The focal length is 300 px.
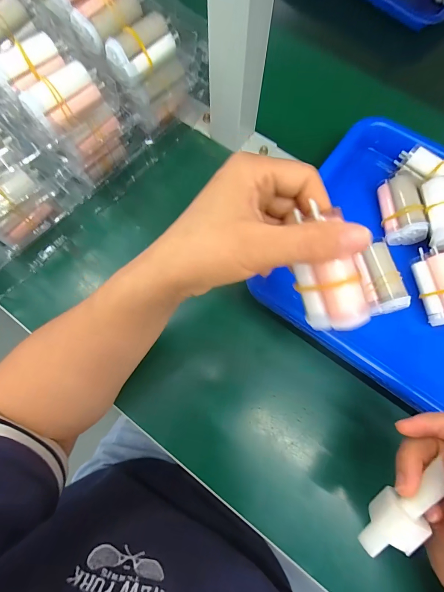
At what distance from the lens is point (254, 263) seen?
0.152 metres

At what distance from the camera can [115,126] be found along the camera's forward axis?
30.9 centimetres

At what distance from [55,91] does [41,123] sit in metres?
0.028

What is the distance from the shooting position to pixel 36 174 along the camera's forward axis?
0.280m

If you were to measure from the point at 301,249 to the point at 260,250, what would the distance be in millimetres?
20

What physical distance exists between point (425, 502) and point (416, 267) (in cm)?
18.8

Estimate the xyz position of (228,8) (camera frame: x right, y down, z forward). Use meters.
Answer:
(0.005, -0.221, 0.233)

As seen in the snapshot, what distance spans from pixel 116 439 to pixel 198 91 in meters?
0.464

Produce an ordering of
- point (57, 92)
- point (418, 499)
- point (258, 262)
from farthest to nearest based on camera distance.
point (57, 92) → point (418, 499) → point (258, 262)

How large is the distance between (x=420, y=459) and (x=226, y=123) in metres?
0.347

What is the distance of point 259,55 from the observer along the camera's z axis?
0.901 feet

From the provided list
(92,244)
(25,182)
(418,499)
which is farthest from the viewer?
(92,244)

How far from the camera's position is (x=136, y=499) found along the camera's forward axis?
254mm

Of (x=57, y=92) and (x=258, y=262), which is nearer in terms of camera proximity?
(x=258, y=262)

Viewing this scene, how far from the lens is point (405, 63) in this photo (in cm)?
48.1

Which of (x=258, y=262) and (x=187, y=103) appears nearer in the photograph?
(x=258, y=262)

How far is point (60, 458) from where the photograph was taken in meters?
0.227

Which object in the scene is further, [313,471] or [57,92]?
[313,471]

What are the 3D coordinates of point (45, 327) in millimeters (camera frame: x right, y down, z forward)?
(-132, 24, 223)

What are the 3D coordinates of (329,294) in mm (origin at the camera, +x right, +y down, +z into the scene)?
(59, -1, 166)

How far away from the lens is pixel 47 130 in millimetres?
256

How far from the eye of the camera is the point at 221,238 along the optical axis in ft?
0.509

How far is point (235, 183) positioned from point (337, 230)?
5.9cm
